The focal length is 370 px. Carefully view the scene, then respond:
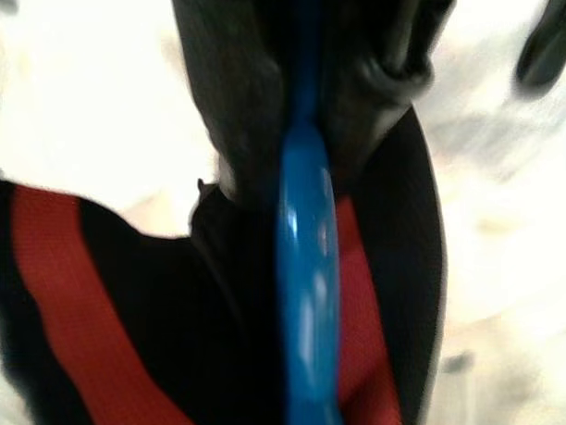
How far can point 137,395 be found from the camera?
0.07 meters

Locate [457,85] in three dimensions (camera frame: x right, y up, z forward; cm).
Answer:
(29.5, 21.4, 62.5)

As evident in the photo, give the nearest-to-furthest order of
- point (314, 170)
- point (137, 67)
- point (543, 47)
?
point (314, 170)
point (543, 47)
point (137, 67)

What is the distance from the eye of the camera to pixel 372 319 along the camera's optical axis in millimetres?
82

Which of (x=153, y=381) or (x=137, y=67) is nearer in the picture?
(x=153, y=381)

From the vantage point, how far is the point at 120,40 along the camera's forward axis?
2.422 feet

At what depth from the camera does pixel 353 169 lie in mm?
78

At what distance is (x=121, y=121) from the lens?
78.0 cm

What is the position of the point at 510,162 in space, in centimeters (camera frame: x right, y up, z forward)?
(40.0, 8.8, 64.6)

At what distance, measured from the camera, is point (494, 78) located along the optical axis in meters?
0.61

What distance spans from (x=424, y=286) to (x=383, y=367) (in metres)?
0.02

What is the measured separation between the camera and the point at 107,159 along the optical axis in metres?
0.81

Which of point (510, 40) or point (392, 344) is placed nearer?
point (392, 344)

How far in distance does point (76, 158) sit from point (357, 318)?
89.7cm

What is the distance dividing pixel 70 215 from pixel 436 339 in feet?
0.30

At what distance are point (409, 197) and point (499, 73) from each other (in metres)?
0.65

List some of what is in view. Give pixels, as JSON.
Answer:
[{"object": "blue hanger", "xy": [305, 298]}]

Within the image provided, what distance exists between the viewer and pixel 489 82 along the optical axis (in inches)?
24.29
